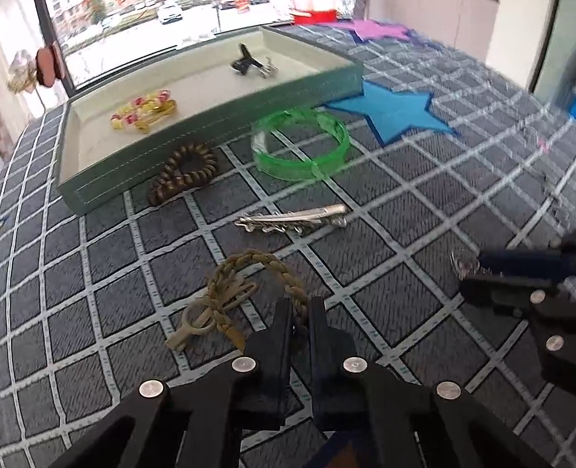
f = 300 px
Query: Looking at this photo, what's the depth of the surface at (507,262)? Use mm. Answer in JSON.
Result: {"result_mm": 127}
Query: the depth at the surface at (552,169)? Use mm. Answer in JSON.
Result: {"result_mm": 200}
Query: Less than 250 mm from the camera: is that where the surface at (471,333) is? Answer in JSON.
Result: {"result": true}
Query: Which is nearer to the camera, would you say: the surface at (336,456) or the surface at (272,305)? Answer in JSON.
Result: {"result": "surface at (336,456)"}
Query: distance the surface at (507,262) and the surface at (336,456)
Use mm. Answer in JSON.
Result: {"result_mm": 127}
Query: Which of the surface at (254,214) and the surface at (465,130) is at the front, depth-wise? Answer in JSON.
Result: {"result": "surface at (254,214)"}
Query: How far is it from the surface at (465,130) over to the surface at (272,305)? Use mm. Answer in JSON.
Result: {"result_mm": 237}
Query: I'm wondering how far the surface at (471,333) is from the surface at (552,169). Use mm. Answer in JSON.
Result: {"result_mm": 212}
